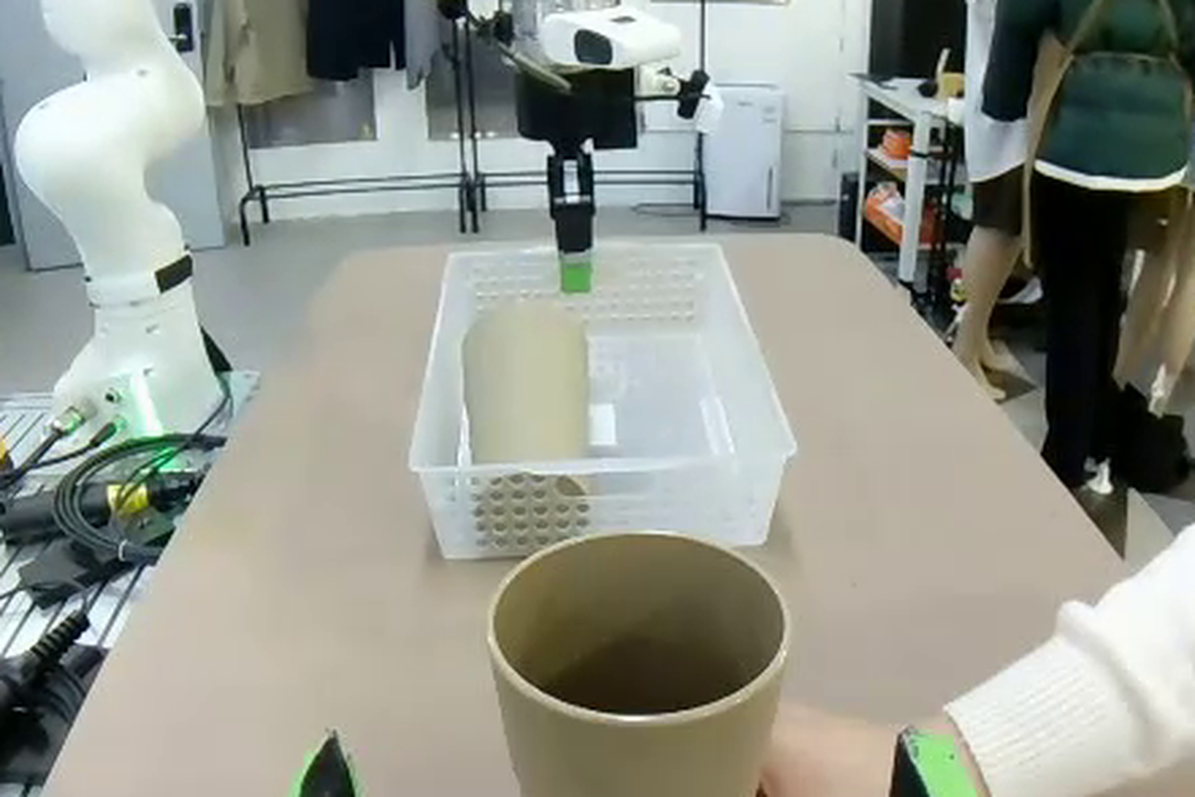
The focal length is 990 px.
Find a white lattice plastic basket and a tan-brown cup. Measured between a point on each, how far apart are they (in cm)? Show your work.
White lattice plastic basket: at (689, 426), depth ≈ 70.5 cm
Tan-brown cup: at (640, 643), depth ≈ 32.3 cm
Offset across the image ≈ 9.4 cm
Depth offset = 70.5 - 32.3 = 38.2 cm
Straight-line distance = sqrt(offset across the image^2 + depth offset^2) = sqrt(9.4^2 + 38.2^2) = 39.3 cm
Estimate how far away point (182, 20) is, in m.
3.367
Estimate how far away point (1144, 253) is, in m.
2.073
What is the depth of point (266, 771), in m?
0.422
